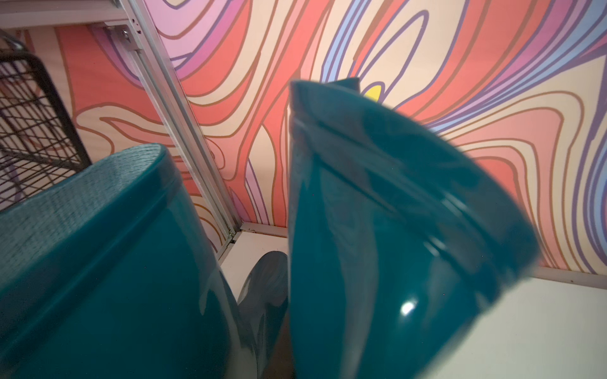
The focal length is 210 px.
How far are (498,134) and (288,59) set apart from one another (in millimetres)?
272

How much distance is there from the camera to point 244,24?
0.878 feet

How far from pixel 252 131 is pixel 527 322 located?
1.448ft

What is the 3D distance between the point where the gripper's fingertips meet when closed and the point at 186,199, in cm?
8.1

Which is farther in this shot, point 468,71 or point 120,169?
point 468,71

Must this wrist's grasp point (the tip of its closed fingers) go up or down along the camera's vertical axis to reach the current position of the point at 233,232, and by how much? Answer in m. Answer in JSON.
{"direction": "down", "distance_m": 0.048}

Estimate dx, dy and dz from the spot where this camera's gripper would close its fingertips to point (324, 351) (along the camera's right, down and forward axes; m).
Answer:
(0.006, -0.004, -0.032)

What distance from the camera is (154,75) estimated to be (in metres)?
0.309

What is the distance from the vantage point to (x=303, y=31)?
255 mm

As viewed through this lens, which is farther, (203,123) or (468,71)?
(203,123)

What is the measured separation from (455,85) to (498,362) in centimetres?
29.3

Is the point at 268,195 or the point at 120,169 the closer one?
the point at 120,169

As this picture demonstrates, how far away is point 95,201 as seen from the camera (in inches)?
3.35

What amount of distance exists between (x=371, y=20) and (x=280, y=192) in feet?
0.924

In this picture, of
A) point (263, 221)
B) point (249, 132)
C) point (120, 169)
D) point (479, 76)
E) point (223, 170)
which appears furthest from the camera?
point (263, 221)

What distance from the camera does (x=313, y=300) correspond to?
0.279 ft

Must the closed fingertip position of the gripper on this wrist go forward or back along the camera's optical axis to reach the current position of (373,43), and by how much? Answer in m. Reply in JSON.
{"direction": "forward", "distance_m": 0.147}

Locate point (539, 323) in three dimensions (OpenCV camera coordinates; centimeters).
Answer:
(28.2, 15.5, 25.4)

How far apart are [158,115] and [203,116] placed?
0.212 ft

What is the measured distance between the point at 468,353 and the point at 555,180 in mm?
223

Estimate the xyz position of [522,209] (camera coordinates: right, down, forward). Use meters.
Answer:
(0.298, 0.029, 0.289)

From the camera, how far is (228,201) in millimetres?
457

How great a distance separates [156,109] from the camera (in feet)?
1.088

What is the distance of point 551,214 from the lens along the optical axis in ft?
0.926

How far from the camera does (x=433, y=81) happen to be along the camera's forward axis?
0.245 metres

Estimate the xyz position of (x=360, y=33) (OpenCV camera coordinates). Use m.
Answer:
(0.063, -0.162, 0.240)

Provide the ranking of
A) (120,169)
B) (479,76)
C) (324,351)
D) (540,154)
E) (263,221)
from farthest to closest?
1. (263,221)
2. (540,154)
3. (479,76)
4. (120,169)
5. (324,351)
